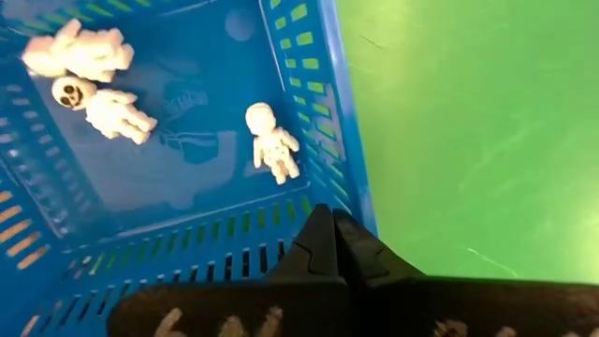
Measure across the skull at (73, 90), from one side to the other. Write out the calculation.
Real span ≈ 1.5 cm
Edges: (67, 107), (78, 77)
Span in the image = √((78 − 67)² + (107 − 77)²) = 32 px
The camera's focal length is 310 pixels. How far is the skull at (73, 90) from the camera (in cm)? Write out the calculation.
Depth = focal length × real span / span in the image = 310 × 1.5 / 32 = 14.5 cm
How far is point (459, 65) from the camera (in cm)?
16.2
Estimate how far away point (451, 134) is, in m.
0.175
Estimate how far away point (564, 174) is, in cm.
19.7
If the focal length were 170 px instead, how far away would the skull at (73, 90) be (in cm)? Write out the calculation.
Depth = focal length × real span / span in the image = 170 × 1.5 / 32 = 8.0 cm
